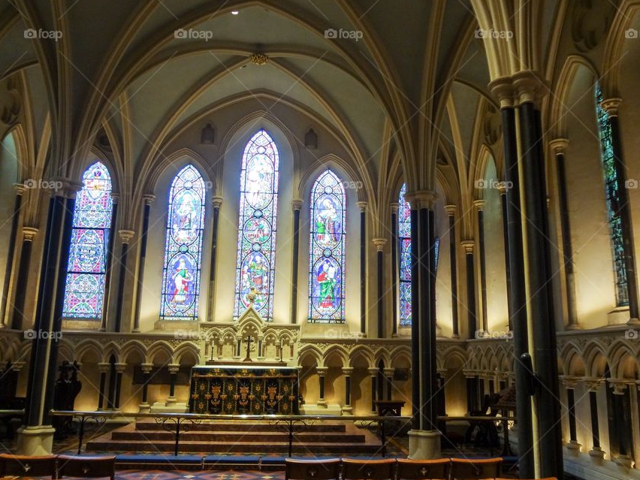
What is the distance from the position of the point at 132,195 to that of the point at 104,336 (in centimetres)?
448

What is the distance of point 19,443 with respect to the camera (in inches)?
466

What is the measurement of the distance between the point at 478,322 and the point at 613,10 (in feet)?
31.1

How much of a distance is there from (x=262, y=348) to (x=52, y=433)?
23.0 feet

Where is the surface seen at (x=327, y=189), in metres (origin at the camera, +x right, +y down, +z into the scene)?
(0.25, -1.73, 20.60)

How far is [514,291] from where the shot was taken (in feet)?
26.4

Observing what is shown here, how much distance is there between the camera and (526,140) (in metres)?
8.41

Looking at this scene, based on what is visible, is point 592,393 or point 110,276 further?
point 110,276

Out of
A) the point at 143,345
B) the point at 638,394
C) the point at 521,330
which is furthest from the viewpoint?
the point at 143,345

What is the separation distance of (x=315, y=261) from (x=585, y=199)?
373 inches

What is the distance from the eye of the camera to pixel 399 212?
66.7 ft

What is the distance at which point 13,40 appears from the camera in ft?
47.7

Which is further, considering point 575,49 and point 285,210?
point 285,210

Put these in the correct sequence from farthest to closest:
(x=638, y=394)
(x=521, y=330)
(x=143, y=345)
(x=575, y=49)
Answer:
(x=143, y=345), (x=575, y=49), (x=638, y=394), (x=521, y=330)

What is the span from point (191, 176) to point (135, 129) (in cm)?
238

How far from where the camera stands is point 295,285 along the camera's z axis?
63.5ft

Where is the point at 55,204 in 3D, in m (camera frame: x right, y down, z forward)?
(-5.74, -0.77, 13.13)

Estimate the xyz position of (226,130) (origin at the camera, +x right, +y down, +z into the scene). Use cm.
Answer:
(-318, -374, 2049)

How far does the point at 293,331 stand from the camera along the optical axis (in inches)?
719

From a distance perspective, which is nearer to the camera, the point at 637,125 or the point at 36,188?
the point at 637,125

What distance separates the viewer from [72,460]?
254 inches

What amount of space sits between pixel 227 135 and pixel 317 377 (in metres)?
8.51

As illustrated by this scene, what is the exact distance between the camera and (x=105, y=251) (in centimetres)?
1933
